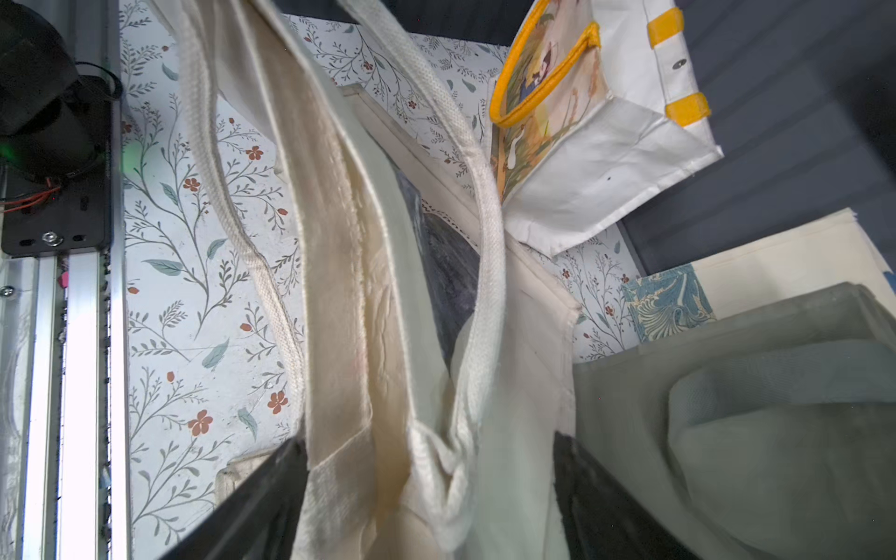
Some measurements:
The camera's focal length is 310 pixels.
In this wrist-cam shot, is the handle near (x=589, y=39) right of the fingers? (yes/no)

yes

What depth would a depth sensor at the camera report for the handle near (x=589, y=39), in cm?

29.6 centimetres

Does the bag near (x=598, y=111) appear on the right-hand side relative to the gripper? (yes/no)

yes

Please report the up or down distance, in the wrist camera image, between the gripper's pointing line and the handle near (x=589, y=39). (in cm)

up 14.1 centimetres

What's the depth to the bag near (x=598, y=111), in cm?

28.1 centimetres

on the wrist cam picture how far up or down is the bag near (x=598, y=111) from where the fingers aim
(in cm)

up 8.5 centimetres

